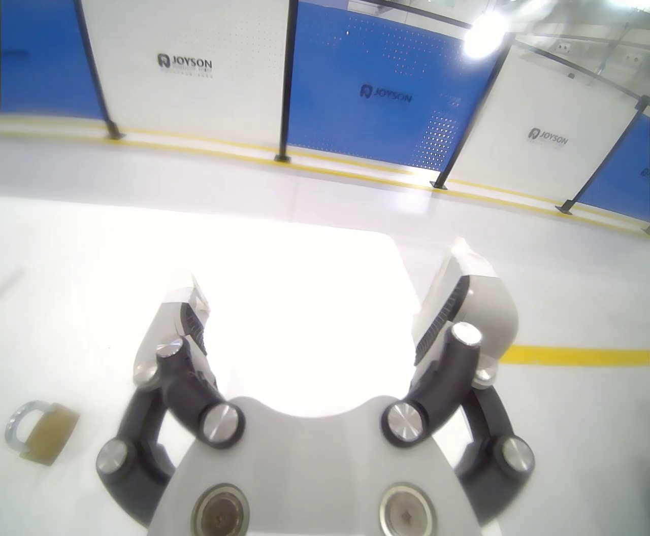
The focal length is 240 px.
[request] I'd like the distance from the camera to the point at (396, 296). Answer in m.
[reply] 0.373 meters
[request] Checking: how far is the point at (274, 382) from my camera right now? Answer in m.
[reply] 0.260 meters
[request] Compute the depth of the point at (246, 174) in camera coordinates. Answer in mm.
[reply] 1866 millimeters
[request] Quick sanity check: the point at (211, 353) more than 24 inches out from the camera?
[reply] no
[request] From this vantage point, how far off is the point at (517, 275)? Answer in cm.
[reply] 152.8 centimeters
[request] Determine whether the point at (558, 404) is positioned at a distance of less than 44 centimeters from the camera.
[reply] no
